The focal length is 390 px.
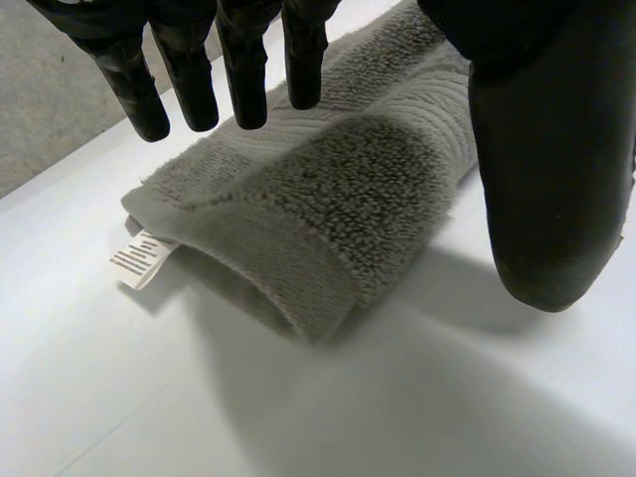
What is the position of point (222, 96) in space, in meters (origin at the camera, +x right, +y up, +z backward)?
(-0.116, 0.173, -0.464)

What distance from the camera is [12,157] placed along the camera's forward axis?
52.3 cm

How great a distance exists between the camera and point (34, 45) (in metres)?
0.497

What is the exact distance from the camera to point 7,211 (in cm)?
46.8

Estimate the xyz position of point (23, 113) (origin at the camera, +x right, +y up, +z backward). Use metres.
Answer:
(-0.393, 0.171, -0.514)

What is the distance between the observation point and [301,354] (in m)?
0.214

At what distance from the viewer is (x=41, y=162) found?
0.543 m

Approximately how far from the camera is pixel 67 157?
1.797 ft

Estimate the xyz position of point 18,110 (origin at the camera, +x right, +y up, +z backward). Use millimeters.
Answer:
(-396, 173, -510)

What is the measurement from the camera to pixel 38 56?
1.647 ft

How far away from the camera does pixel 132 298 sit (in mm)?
284

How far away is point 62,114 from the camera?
537 mm
